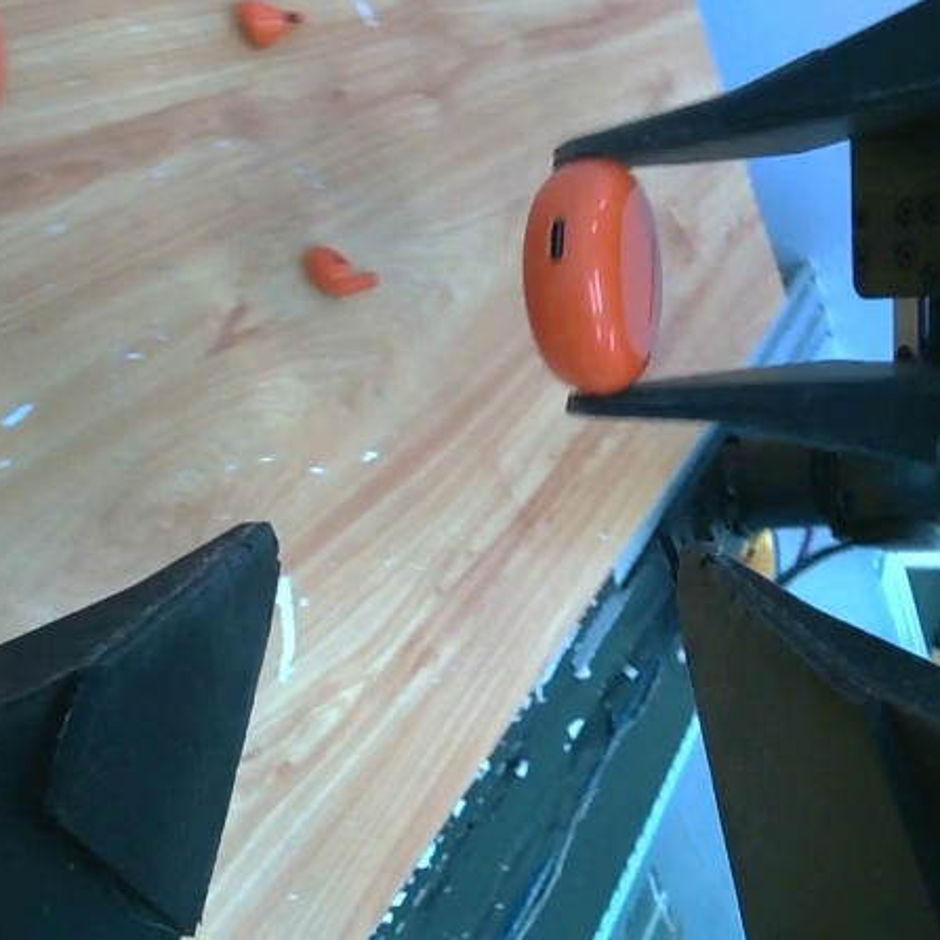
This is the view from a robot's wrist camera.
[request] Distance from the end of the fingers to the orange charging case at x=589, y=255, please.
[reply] 5.9 centimetres.
